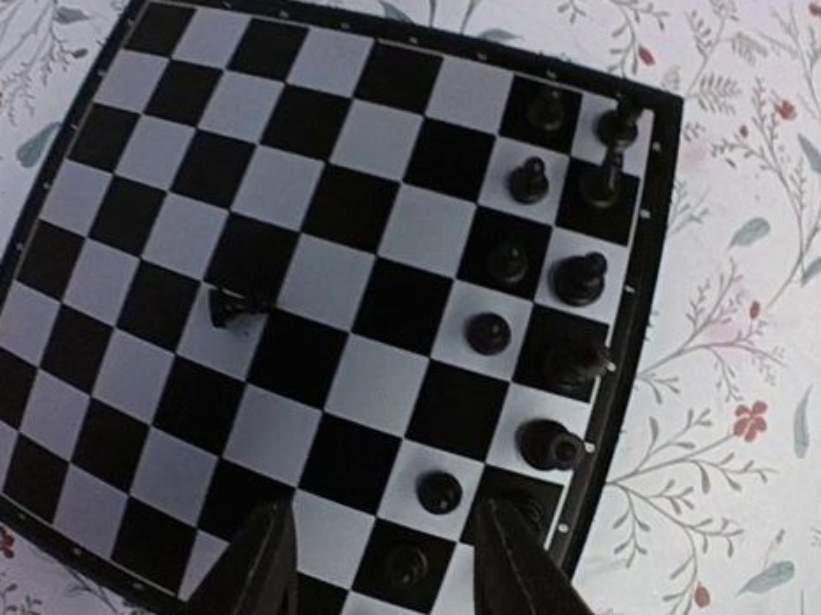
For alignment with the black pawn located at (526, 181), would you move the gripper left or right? Right.
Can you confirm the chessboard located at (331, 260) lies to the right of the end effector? no
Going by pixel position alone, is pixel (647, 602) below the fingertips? Yes.
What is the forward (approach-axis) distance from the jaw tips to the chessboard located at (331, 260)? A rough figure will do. About 14 centimeters.
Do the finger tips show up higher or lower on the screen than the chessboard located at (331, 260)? In the image, the finger tips appear lower than the chessboard located at (331, 260).
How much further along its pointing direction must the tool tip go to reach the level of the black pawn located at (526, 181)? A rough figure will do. Looks like 15 centimeters.
